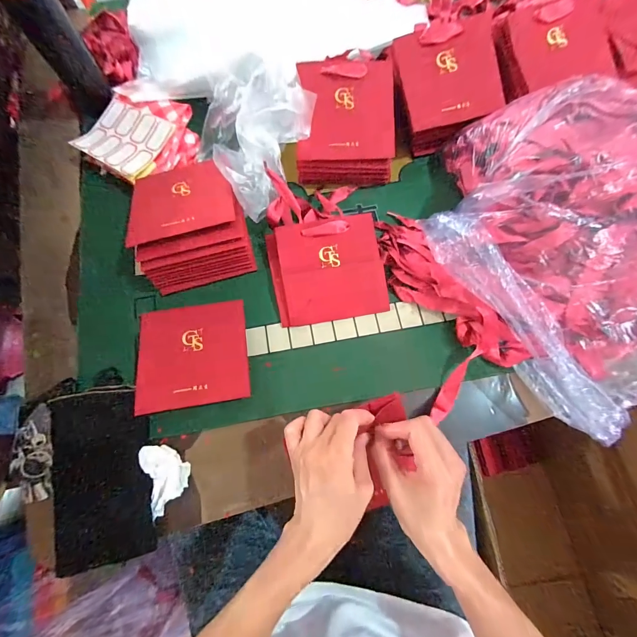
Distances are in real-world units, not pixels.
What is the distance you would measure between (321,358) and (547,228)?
0.308m

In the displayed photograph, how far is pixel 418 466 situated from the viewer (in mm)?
300

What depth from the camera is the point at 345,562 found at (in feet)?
1.434

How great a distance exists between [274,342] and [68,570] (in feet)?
1.119

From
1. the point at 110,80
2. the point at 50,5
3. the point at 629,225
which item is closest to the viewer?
the point at 629,225

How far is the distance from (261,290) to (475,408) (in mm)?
334

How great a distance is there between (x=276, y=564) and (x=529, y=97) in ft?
1.991

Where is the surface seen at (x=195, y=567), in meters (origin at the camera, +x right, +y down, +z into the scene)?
(-0.168, 0.341, 0.443)

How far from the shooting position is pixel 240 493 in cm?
39.6

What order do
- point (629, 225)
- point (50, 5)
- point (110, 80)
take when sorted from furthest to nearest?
point (110, 80), point (50, 5), point (629, 225)

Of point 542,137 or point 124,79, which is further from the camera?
point 124,79

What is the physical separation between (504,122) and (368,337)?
334mm

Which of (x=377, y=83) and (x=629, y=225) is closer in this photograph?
(x=629, y=225)

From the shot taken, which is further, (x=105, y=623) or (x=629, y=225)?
(x=105, y=623)

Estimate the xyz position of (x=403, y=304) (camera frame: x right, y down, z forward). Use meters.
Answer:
(0.121, -0.019, 0.459)

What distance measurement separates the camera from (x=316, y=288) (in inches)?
17.87

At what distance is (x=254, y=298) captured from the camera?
47.8 centimetres

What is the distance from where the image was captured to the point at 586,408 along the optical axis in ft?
1.198

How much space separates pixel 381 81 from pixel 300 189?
0.184 meters

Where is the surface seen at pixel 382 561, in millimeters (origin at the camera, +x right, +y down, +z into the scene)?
(85, 327, 435)

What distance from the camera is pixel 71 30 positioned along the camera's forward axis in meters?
0.459

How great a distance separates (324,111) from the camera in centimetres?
46.4

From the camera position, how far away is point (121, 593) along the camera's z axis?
60.2 cm
